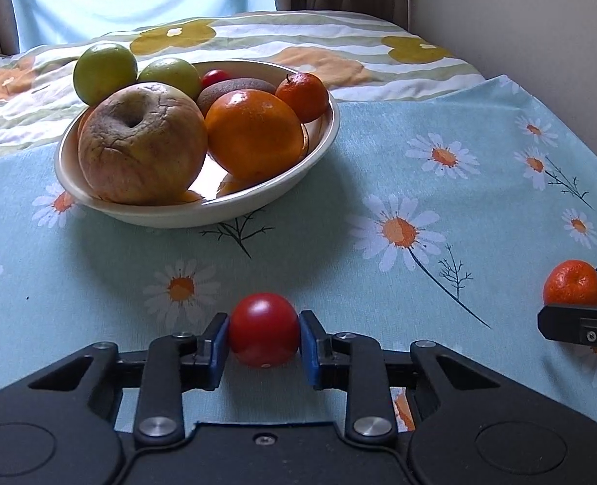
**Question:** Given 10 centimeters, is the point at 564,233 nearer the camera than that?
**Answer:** No.

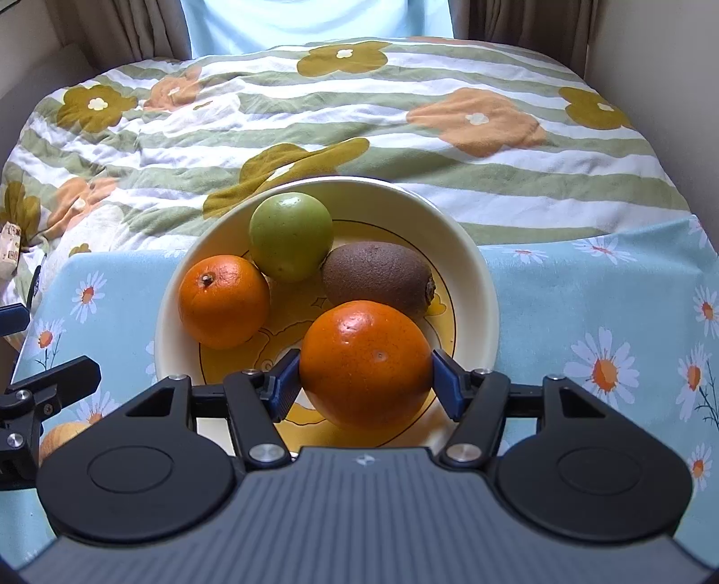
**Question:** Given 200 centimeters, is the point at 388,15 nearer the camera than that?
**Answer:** Yes.

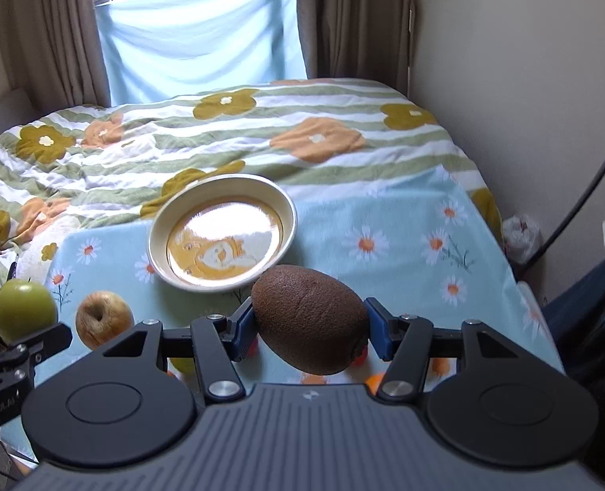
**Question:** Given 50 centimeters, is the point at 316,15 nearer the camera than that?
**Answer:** No.

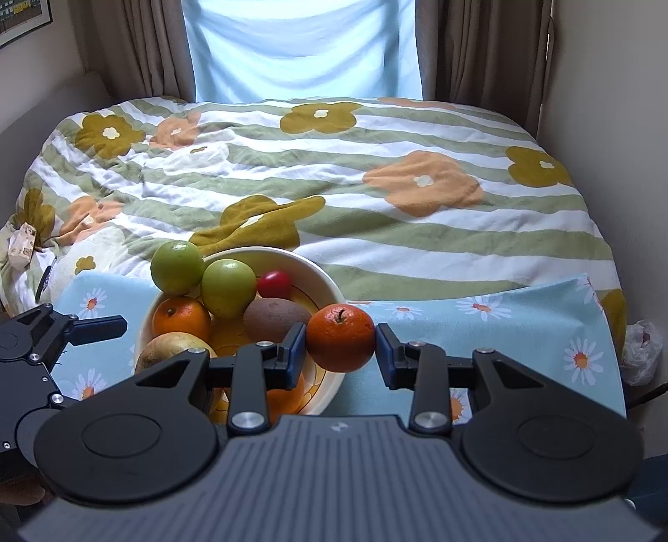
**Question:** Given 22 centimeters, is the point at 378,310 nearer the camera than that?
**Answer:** No.

